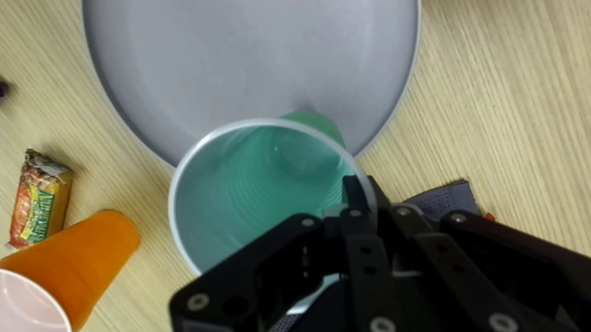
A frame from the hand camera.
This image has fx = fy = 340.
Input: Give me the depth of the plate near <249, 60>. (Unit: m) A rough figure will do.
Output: I'd estimate 0.28 m.
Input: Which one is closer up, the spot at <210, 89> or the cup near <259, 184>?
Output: The cup near <259, 184> is closer to the camera.
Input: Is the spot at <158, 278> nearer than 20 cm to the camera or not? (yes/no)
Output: No
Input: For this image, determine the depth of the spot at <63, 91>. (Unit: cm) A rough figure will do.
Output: About 31 cm.
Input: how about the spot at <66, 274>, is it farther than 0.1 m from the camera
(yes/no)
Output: Yes
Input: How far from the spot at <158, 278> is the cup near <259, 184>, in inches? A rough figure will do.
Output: About 9 in apart.
